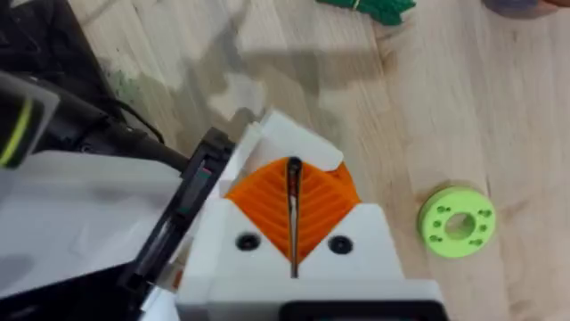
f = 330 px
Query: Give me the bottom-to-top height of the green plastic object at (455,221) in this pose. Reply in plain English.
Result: Its top is 2.1 centimeters up.
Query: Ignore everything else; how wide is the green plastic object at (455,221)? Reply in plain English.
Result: 8.8 centimeters or so.
